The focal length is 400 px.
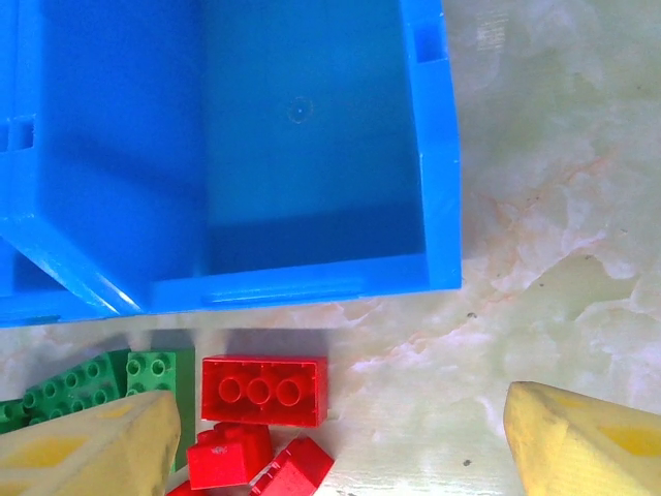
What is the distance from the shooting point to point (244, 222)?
23.7 centimetres

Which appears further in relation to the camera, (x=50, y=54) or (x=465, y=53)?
(x=465, y=53)

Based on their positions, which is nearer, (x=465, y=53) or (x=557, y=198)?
(x=557, y=198)

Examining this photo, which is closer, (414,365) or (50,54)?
(50,54)

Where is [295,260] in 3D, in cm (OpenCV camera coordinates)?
(-2.1, 0.7, 22.7)

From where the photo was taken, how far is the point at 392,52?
229 mm

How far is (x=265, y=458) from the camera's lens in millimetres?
211

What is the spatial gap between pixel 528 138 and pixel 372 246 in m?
0.098

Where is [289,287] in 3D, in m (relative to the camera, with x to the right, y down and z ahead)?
(-0.019, 0.017, 0.172)

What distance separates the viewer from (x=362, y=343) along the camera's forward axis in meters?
0.216

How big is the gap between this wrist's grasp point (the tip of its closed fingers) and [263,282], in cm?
9.0

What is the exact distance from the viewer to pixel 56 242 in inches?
5.87

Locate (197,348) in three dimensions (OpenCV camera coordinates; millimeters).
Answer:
(-81, 60, 239)

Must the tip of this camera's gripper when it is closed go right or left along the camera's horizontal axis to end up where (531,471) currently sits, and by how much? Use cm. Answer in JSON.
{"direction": "right", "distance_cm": 3.9}

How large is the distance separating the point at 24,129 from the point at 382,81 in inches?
6.74

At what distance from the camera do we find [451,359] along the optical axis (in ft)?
0.668

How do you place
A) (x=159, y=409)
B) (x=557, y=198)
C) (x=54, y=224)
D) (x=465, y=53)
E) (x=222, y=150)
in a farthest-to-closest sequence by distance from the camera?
(x=222, y=150)
(x=465, y=53)
(x=557, y=198)
(x=54, y=224)
(x=159, y=409)

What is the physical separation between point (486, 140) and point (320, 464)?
0.617 feet

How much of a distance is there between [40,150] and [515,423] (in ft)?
0.561

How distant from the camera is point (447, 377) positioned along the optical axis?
0.203 metres

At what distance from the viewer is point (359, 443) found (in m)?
0.209

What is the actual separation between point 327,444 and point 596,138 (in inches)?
8.24

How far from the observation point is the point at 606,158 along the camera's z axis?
197 millimetres

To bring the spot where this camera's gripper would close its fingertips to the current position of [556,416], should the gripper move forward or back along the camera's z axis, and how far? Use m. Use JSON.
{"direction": "back", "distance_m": 0.020}

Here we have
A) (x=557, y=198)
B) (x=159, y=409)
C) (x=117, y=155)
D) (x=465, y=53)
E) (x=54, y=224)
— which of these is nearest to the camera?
(x=159, y=409)

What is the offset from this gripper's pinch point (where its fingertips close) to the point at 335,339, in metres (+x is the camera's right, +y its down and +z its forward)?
(-0.001, 0.013, 0.126)

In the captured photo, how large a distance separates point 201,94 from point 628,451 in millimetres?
262
